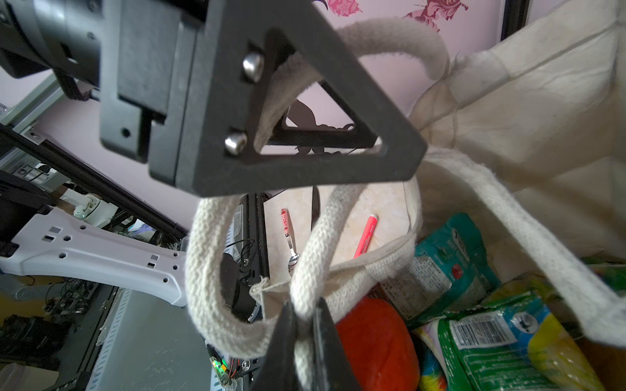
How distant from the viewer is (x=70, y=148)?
49.1 centimetres

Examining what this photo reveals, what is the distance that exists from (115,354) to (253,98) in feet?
2.497

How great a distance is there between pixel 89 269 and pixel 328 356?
0.314 m

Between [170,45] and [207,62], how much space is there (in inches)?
0.47

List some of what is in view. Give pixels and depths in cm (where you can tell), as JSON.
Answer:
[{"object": "red tomato", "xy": [375, 338]}, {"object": "teal packet", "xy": [450, 264], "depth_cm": 22.2}]

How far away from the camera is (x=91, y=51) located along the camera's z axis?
83 millimetres

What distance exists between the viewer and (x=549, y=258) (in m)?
0.101

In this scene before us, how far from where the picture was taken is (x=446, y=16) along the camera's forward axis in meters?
0.481

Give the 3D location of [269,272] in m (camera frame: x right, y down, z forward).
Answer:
(-0.075, 0.176, 0.474)

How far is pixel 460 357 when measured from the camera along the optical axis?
0.171 metres

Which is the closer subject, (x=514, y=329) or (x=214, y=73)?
(x=214, y=73)

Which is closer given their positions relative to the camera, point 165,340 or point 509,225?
point 509,225

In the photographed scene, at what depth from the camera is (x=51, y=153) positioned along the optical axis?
1.528ft

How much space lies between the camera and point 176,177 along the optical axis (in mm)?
66

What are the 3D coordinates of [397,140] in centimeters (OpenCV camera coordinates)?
(3.3, -1.5, 7.8)

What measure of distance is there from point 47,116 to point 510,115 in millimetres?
738

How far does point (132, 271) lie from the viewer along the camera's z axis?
0.270m

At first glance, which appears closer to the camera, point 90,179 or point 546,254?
point 546,254
